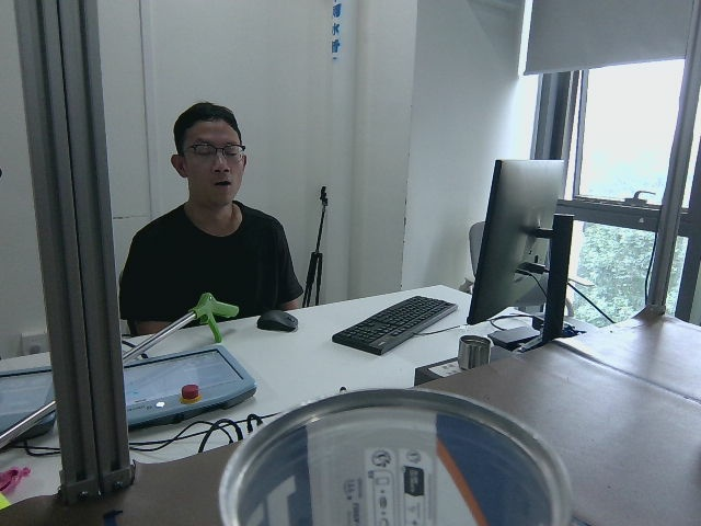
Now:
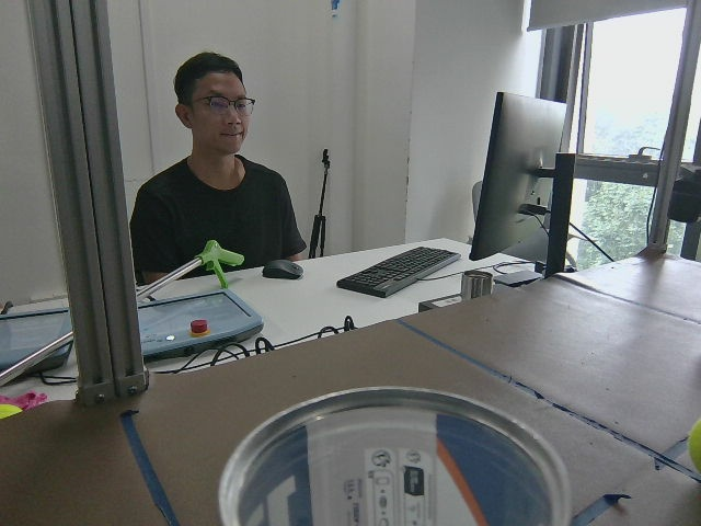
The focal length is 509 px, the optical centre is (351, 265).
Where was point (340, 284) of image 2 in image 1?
[335, 339]
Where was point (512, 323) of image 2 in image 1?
[510, 401]
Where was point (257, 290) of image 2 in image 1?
[252, 345]
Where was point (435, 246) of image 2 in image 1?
[432, 295]
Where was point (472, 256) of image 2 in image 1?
[471, 319]
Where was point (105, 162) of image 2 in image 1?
[98, 257]
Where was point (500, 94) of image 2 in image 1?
[498, 162]
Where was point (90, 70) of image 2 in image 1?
[85, 167]
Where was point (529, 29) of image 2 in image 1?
[526, 73]
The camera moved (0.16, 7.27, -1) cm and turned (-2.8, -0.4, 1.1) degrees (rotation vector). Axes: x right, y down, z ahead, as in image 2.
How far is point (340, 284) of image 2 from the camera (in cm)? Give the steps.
Same point in image 1: (335, 339)
Lens distortion: small
Corrected for the turn = (335, 339) rotated by (2.8, 0.4, -1.1) degrees = (340, 314)
Shift in y = 314 - 284 = 30 px
Pixels from centre = 314 - 265 = 49 px
Depth = (focal length · move down - pixels from centre · move ahead) / shift = (509 · 7.27 - 49 · (-1)) / 30 = (3700.43 - (-49)) / 30 = 3749.43 / 30 = 125.0 cm
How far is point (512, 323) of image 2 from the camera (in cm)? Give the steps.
Same point in image 1: (510, 401)
Lens distortion: small
Corrected for the turn = (510, 401) rotated by (2.8, 0.4, -1.1) degrees = (514, 372)
Shift in y = 372 - 323 = 49 px
Pixels from centre = 372 - 265 = 107 px
Depth = (focal length · move down - pixels from centre · move ahead) / shift = (509 · 7.27 - 107 · (-1)) / 49 = (3700.43 - (-107)) / 49 = 3807.43 / 49 = 77.7 cm
